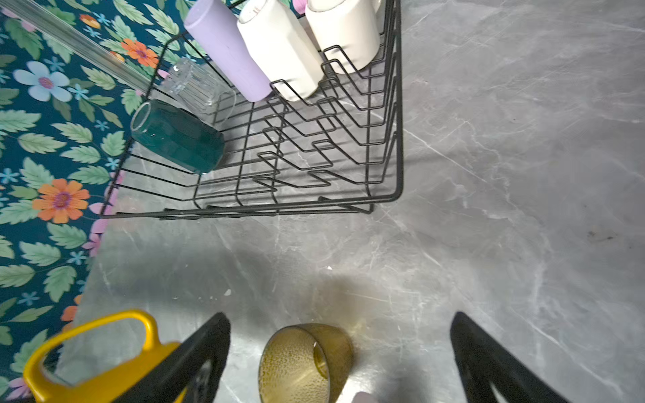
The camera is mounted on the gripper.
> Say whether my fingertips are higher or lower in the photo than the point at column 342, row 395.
The fingertips are higher in the photo.
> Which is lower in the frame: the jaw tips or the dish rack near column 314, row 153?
In the frame, the jaw tips appear lower than the dish rack near column 314, row 153.
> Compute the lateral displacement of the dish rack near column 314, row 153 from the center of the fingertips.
My estimate is 31 mm left.
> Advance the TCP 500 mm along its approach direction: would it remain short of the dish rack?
no
